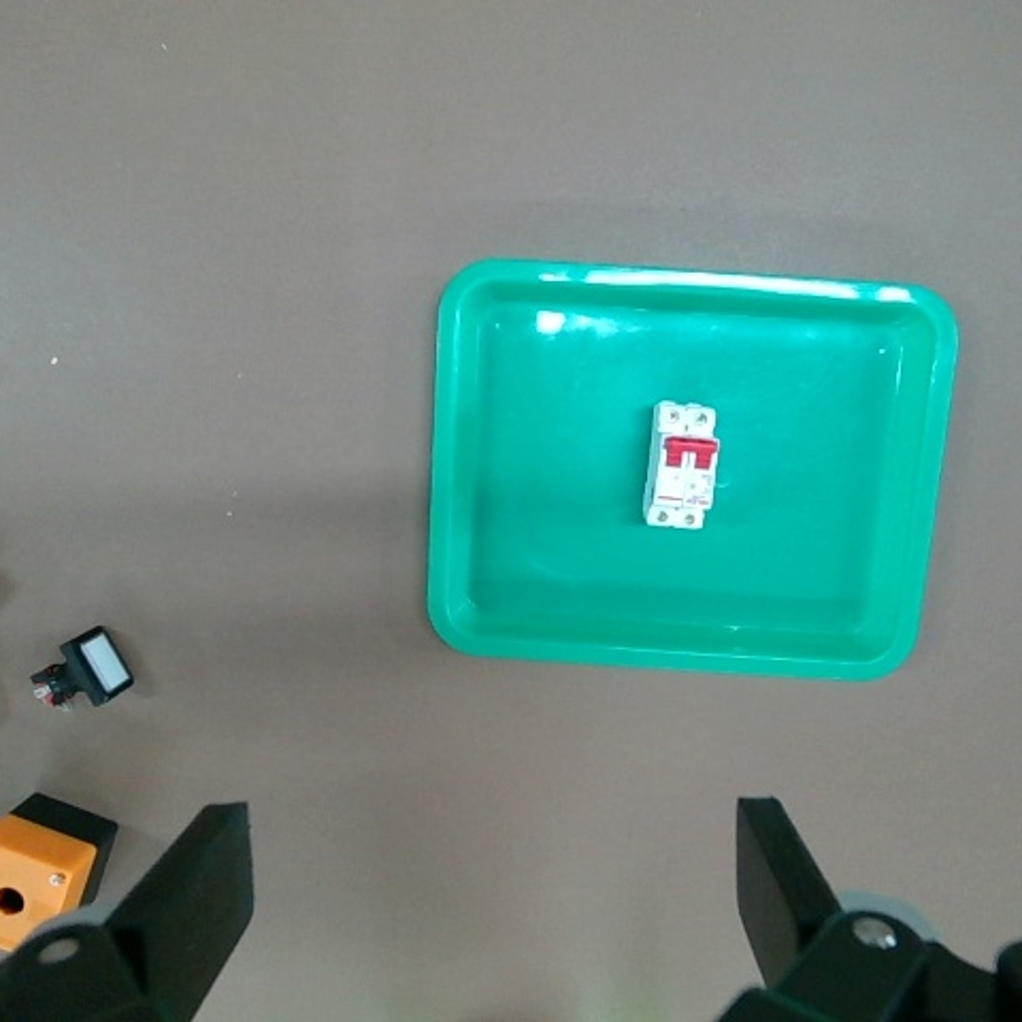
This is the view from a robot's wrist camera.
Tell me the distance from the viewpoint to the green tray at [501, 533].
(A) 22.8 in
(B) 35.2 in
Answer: (A)
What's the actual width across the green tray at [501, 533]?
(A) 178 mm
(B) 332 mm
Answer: (B)
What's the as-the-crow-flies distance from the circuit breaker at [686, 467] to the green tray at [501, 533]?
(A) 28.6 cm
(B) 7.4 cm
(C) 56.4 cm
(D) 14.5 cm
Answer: (D)
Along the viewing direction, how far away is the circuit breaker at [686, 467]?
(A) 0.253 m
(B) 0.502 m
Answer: (B)
